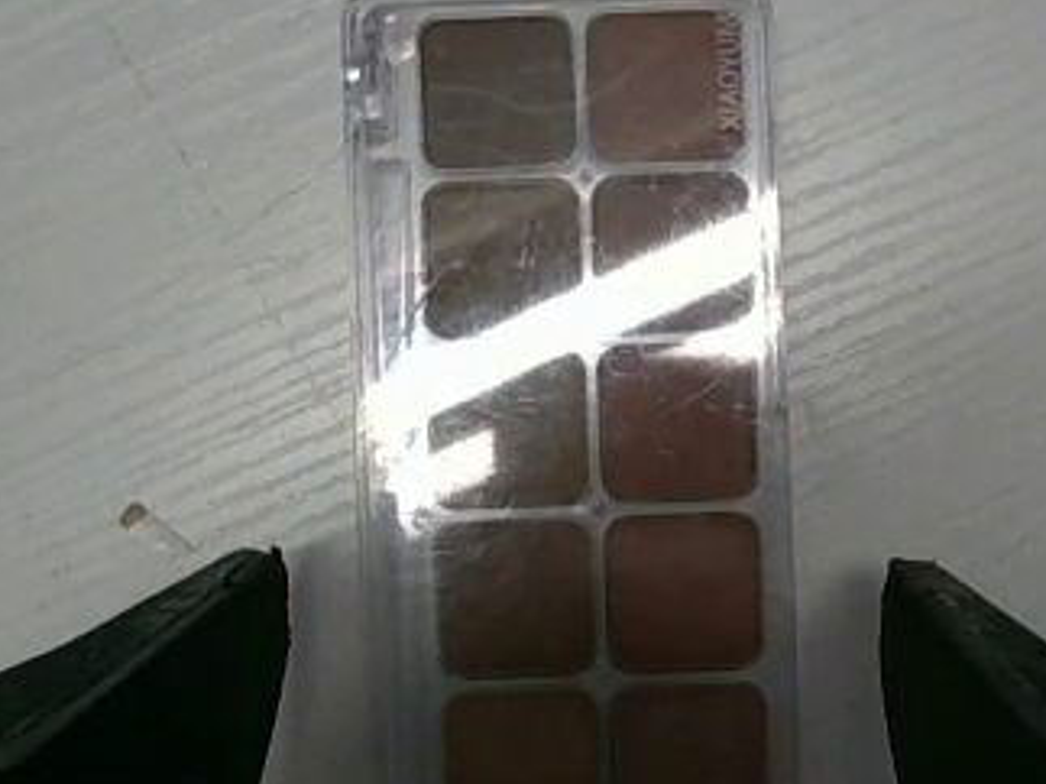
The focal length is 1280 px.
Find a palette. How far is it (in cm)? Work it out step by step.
Location: (565, 192)
Edges: (362, 522), (790, 506)
Size in the image = sqrt((790 - 362)^2 + (522 - 506)^2) = 428 px
Actual size ≈ 5.4 cm
Distance = focal length * actual size / size in the image = 1280 * 5.4 / 428 = 16.1 cm
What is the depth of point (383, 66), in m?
0.162
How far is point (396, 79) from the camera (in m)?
0.162
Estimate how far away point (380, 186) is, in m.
0.162
